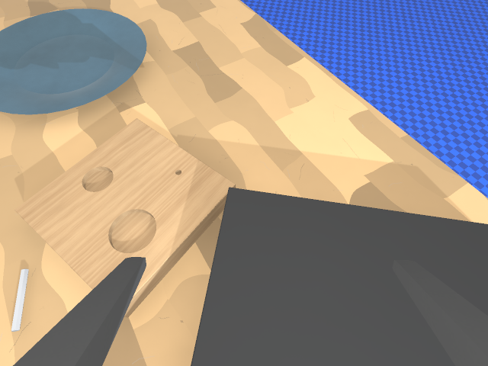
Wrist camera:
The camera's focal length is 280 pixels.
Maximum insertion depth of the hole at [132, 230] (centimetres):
0.7 cm
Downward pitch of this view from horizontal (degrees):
59°
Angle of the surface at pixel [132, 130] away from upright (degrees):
90°
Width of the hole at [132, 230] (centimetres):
4.0 cm
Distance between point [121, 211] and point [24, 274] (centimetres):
9.3 cm
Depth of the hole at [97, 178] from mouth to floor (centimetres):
0.7 cm
